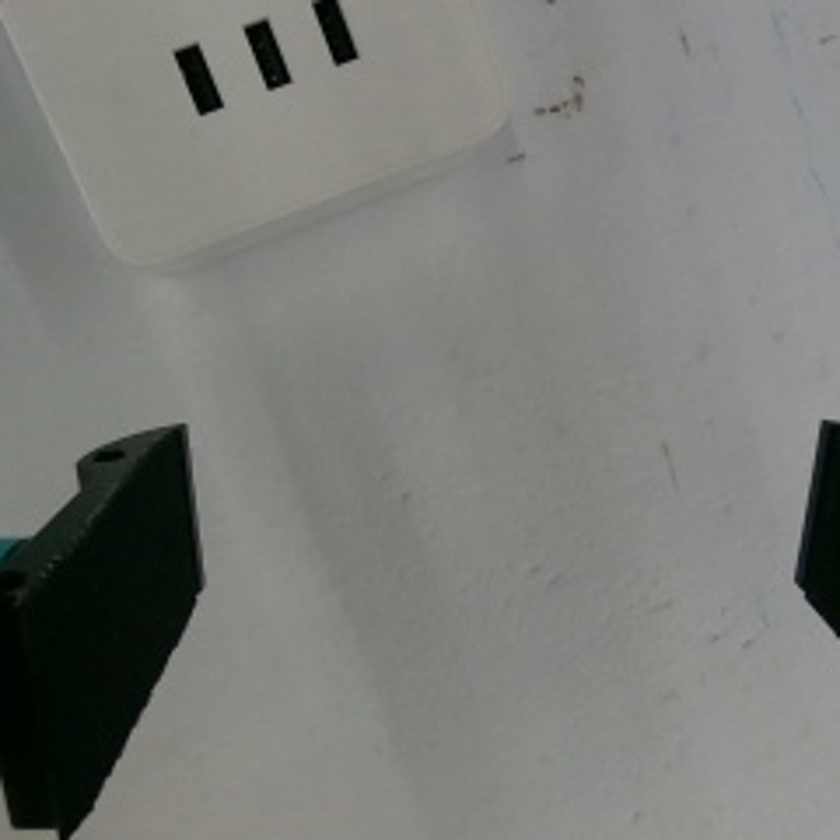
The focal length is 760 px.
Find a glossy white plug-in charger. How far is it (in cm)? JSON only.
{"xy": [246, 113], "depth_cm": 14.5}
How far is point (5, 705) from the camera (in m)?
0.064
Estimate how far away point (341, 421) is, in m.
0.185
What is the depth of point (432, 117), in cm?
15.0
